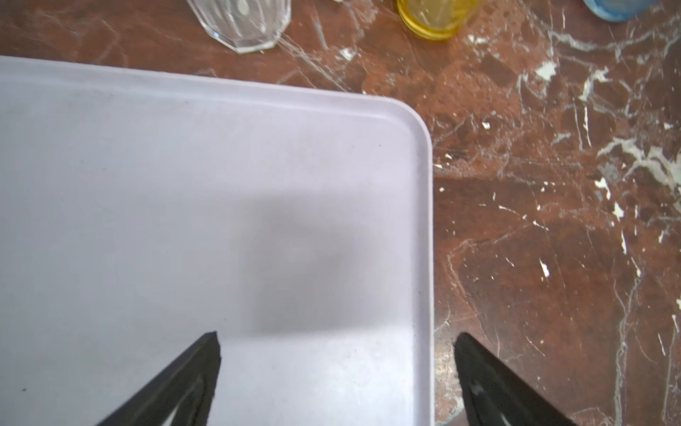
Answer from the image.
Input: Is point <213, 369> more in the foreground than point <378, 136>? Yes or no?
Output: Yes.
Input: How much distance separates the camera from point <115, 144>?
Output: About 0.164 m.
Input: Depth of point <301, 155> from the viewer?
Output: About 0.173 m.
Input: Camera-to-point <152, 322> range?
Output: About 0.153 m.
